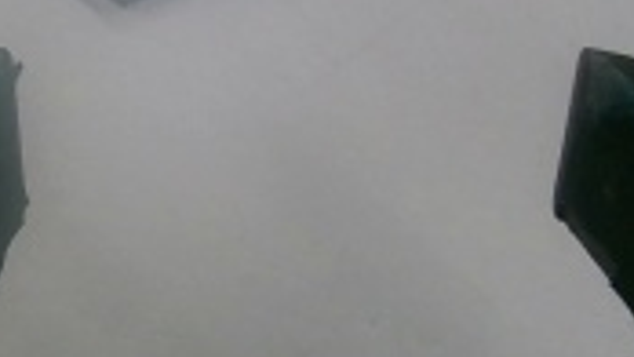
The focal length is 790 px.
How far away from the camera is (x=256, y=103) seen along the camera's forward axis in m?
0.209

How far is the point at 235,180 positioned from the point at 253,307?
0.033 m

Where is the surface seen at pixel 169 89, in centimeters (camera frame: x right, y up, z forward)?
(-3.9, 2.3, 20.5)

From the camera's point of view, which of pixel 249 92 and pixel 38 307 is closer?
pixel 38 307

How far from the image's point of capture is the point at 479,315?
0.192 m

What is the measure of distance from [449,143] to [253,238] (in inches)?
2.55

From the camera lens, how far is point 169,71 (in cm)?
20.8

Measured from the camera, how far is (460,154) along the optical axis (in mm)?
218

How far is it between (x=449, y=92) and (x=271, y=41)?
0.053 m

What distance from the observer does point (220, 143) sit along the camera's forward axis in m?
0.199

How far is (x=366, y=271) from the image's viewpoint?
19.0cm

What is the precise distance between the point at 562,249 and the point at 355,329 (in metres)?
0.062

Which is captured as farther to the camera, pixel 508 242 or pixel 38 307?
pixel 508 242

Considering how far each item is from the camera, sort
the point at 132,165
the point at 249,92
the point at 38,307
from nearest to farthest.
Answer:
the point at 38,307 < the point at 132,165 < the point at 249,92

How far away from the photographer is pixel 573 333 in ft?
0.643

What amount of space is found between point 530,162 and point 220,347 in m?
0.103

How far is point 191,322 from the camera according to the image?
6.71 inches

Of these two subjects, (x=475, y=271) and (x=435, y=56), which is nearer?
(x=475, y=271)

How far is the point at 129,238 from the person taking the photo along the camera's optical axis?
0.178 meters

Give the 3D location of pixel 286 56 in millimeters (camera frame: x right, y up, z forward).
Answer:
(-9, 34, 222)

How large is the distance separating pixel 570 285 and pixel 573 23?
10.0cm

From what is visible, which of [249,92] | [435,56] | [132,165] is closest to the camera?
[132,165]

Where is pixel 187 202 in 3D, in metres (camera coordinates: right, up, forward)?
(-0.031, -0.005, 0.187)
